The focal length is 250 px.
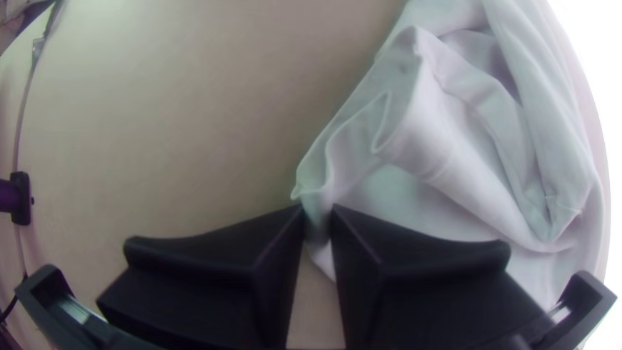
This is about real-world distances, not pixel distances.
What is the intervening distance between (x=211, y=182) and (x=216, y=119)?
0.107 ft

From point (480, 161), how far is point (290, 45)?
0.393 feet

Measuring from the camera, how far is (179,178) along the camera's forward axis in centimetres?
11.5

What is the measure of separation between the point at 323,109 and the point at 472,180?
3.23 inches

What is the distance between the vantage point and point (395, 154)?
9.4cm

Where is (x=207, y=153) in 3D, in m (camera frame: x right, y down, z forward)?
(-0.053, -0.010, 0.117)

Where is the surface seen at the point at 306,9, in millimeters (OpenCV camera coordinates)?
(-4, -104, 129)

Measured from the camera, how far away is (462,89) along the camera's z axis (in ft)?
0.347

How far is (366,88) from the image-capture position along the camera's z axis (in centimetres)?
11.2

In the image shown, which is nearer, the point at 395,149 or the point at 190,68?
the point at 395,149

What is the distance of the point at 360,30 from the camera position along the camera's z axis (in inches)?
5.15

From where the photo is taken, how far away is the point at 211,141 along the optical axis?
118mm

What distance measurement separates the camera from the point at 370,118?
0.103m

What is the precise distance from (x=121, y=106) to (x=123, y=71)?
1.07 inches

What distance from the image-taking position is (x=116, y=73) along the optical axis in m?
0.116

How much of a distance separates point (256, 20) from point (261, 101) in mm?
57

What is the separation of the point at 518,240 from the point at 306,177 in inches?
4.94

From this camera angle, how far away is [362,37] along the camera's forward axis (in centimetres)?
13.0

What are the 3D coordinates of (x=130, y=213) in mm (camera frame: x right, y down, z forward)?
(-102, 25, 110)

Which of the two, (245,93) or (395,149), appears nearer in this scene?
(395,149)
